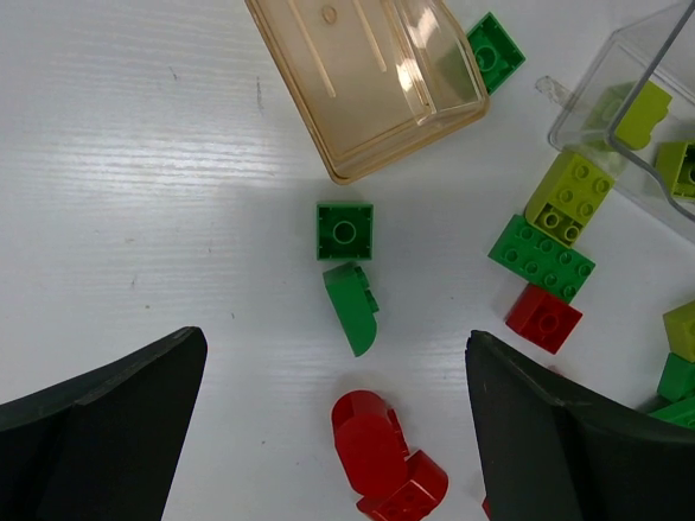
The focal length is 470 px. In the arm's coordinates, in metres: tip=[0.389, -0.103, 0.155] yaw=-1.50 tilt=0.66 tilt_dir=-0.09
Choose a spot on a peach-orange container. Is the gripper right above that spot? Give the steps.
Peach-orange container: pixel (370, 71)
Going straight down, the gripper lands at: (310, 264)
Error right in the picture ~ 0.035 m
Error up in the picture ~ 0.110 m
Picture right, in the arm's axes = (cos(yaw), sin(yaw)) = (cos(-1.50), sin(-1.50)) = (0.071, -0.997)
Picture up, in the arm's axes = (-sin(yaw), cos(yaw)) = (0.997, 0.071)
Move = error right * picture right + error up * picture up = 0.035 * (0.071, -0.997) + 0.110 * (0.997, 0.071) = (0.112, -0.027) m
Target = tip + move = (0.389, -0.103) + (0.112, -0.027) = (0.501, -0.130) m
Length of the move = sqrt(0.112**2 + (-0.027)**2) = 0.115 m
Lined up (within 0.02 m)? 0.115 >= 0.02, so no
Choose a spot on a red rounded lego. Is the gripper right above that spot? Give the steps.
Red rounded lego: pixel (382, 456)
Going straight down, the gripper lands at: (310, 264)
Error right in the picture ~ 0.042 m
Error up in the picture ~ -0.118 m
Picture right, in the arm's axes = (cos(yaw), sin(yaw)) = (cos(-1.50), sin(-1.50)) = (0.071, -0.997)
Picture up, in the arm's axes = (-sin(yaw), cos(yaw)) = (0.997, 0.071)
Move = error right * picture right + error up * picture up = 0.042 * (0.071, -0.997) + (-0.118) * (0.997, 0.071) = (-0.115, -0.050) m
Target = tip + move = (0.389, -0.103) + (-0.115, -0.050) = (0.274, -0.153) m
Length of the move = sqrt((-0.115)**2 + (-0.050)**2) = 0.125 m
Lined up (within 0.02 m)? 0.125 >= 0.02, so no
